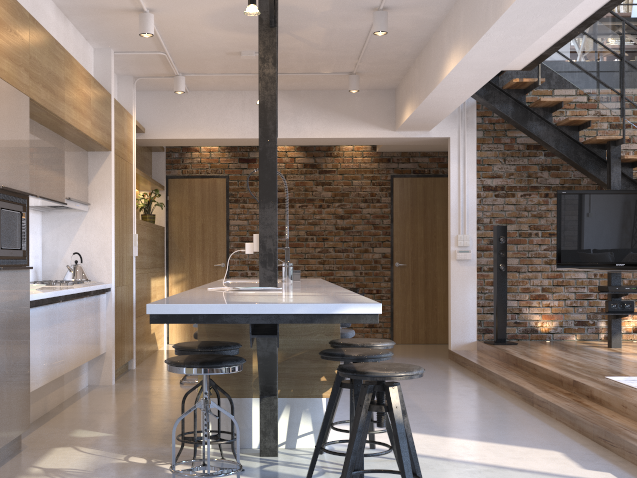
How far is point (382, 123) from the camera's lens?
9.51 meters

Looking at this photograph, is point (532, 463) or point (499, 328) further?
point (499, 328)

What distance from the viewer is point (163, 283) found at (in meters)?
10.8

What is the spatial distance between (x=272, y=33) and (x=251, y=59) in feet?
10.6

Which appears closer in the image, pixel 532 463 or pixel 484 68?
pixel 532 463

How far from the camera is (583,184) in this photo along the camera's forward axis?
377 inches

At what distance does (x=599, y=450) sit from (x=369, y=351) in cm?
168

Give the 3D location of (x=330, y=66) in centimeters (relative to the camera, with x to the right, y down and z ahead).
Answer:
(11, -161, 834)

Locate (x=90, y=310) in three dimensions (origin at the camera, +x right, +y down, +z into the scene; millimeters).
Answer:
(-1775, 556, 6793)

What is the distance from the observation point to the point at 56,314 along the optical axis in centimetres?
573

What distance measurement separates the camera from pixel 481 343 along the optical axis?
9.30 m

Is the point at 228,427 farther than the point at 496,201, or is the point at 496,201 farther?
the point at 496,201

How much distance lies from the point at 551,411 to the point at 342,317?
3.41m

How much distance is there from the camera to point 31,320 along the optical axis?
16.8ft

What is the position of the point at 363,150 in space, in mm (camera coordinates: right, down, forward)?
(559, -1112, 11251)

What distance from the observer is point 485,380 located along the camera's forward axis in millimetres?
7864

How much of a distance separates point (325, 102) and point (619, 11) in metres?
3.29

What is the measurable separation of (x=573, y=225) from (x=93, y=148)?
14.9ft

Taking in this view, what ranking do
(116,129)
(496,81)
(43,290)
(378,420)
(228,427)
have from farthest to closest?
(496,81) > (116,129) > (43,290) > (228,427) > (378,420)

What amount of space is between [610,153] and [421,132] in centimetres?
190

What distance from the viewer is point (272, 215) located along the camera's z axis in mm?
4777

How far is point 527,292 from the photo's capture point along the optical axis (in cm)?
953

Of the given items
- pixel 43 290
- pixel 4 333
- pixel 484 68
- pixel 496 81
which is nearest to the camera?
pixel 4 333
